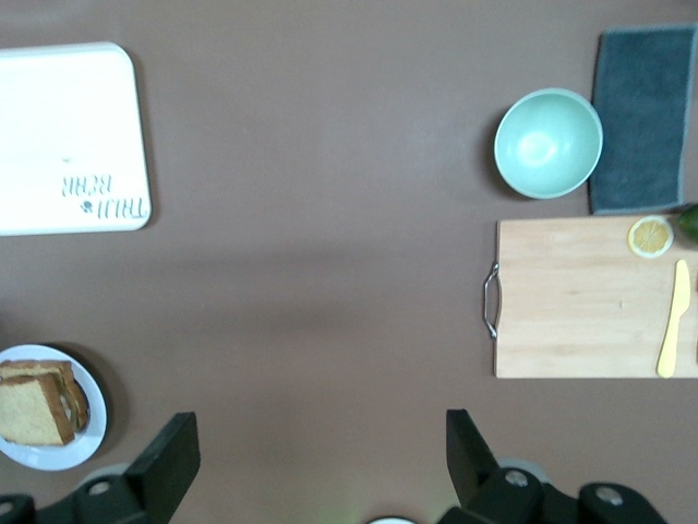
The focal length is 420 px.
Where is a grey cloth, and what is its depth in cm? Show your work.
Location: (644, 82)
Edges: (632, 212), (648, 26)
Size in pixels = sqrt((648 - 632)**2 + (212 - 26)**2) = 187 px
True size ~ 24.1 cm
Depth = focal length * true size / size in pixels = 420 * 24.1 / 187 = 54.1 cm
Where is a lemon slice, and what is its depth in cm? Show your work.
Location: (650, 235)
Edges: (630, 247), (671, 227)
Size in pixels = sqrt((671 - 630)**2 + (247 - 227)**2) = 46 px
True size ~ 5.9 cm
Depth = focal length * true size / size in pixels = 420 * 5.9 / 46 = 53.9 cm
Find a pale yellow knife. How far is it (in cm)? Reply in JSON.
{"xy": [682, 278], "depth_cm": 58.8}
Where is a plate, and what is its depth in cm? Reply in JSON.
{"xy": [39, 457], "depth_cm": 71.1}
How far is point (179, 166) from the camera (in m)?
0.630
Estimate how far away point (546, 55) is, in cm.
56.4
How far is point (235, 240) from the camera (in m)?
0.642
